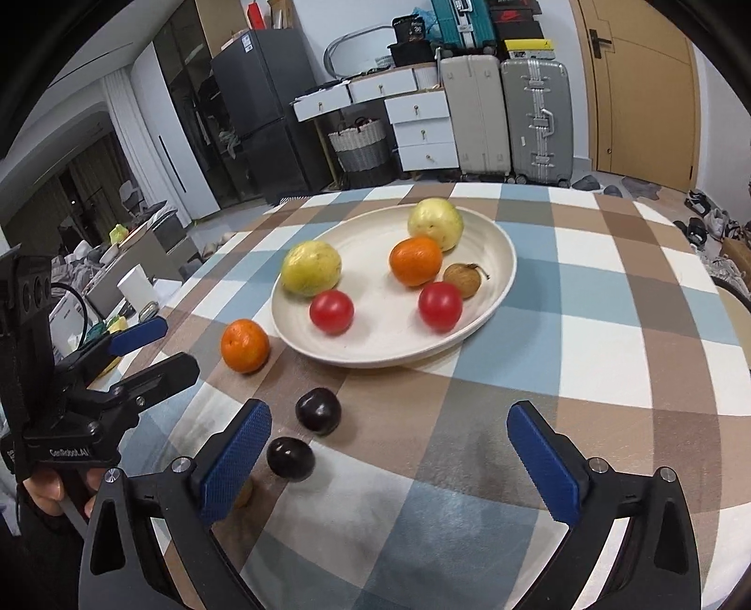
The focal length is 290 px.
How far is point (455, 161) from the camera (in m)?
1.806
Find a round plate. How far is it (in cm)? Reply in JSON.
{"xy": [387, 333], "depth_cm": 21.4}
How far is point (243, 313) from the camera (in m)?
0.292
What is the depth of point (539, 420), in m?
0.091
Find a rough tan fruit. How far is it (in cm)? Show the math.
Position in the image: (465, 276)
Opposite edges: (452, 264), (478, 289)
Size in pixels = sqrt((478 - 452)**2 + (289 - 264)**2) = 36 px
True size ~ 2.7 cm
Depth = focal length * true size / size in pixels = 290 * 2.7 / 36 = 21.8 cm
